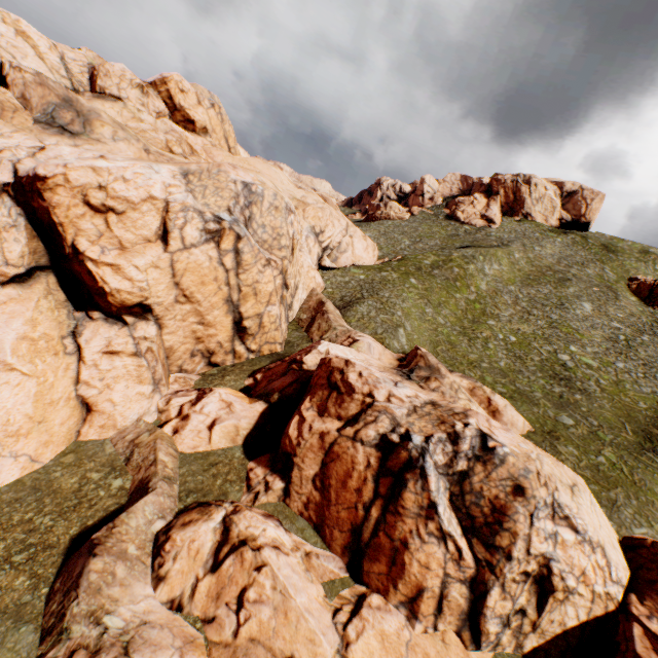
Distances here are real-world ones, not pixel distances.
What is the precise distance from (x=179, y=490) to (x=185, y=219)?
1664 centimetres

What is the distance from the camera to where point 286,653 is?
11297mm

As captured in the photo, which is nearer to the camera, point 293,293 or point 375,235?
point 293,293

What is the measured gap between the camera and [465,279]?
4978 centimetres

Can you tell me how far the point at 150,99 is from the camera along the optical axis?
3744cm

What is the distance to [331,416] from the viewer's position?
1902cm

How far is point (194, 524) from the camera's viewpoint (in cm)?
1439

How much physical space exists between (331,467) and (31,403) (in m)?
15.9

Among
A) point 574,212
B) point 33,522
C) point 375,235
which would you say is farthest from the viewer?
point 574,212

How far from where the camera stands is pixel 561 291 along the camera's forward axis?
53.8 m

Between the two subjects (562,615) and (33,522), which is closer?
(562,615)

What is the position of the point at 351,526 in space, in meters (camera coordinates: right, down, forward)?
(1.03, 9.23, 15.34)

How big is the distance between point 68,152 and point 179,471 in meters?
22.8

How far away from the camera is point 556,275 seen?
2322 inches

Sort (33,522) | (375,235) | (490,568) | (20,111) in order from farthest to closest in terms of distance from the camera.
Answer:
(375,235) → (20,111) → (33,522) → (490,568)

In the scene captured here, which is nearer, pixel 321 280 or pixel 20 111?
pixel 20 111

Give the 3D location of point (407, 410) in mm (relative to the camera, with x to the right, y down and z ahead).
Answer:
(4322, 4491, 18078)

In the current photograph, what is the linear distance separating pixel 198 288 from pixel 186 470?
39.7 ft

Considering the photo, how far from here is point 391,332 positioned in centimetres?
3522

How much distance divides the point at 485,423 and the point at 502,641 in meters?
8.70

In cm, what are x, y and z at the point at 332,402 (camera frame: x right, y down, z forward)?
(21, 439, 1964)

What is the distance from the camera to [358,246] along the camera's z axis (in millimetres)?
50875

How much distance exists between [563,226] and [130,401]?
95141 millimetres
